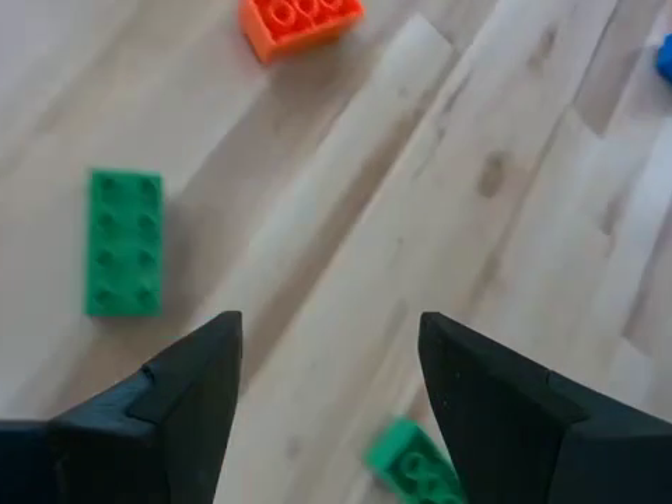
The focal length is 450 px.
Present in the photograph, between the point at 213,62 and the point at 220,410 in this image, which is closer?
the point at 220,410

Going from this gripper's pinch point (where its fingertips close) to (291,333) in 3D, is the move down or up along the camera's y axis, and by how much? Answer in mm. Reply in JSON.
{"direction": "down", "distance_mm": 24}

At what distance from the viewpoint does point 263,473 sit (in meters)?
0.228

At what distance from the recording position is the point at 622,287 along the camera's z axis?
35.6cm

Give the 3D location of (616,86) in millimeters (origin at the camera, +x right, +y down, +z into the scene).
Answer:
(224, -133, 382)

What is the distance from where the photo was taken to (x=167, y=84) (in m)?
0.226

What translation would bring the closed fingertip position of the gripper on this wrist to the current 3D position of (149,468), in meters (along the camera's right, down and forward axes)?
(-0.022, 0.004, -0.061)

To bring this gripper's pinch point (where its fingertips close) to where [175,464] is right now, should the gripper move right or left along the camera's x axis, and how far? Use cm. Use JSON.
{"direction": "left", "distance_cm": 2.2}

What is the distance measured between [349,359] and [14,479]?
0.747 ft

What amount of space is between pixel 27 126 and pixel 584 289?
0.360 m

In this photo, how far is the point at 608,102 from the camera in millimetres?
375

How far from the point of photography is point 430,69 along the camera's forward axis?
302 mm

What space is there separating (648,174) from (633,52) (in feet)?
0.338

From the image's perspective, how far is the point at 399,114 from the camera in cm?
28.7

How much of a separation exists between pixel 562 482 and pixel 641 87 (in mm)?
432

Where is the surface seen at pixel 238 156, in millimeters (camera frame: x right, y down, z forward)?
(-52, -51, 239)

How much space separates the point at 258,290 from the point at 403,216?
102 millimetres

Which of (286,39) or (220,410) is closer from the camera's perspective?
(220,410)

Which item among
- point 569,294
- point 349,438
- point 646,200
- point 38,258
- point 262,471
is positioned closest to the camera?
point 38,258

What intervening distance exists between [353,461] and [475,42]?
0.928 ft

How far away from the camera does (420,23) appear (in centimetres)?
30.2

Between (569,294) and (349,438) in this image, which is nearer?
(349,438)

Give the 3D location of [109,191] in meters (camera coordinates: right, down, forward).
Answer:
(-0.099, -0.027, 0.190)

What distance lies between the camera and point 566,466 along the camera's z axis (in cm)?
6.3

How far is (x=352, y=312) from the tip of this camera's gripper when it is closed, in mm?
149

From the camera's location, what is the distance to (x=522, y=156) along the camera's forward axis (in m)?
0.328

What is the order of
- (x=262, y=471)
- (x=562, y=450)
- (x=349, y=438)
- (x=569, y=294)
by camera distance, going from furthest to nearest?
(x=569, y=294) > (x=349, y=438) > (x=262, y=471) > (x=562, y=450)
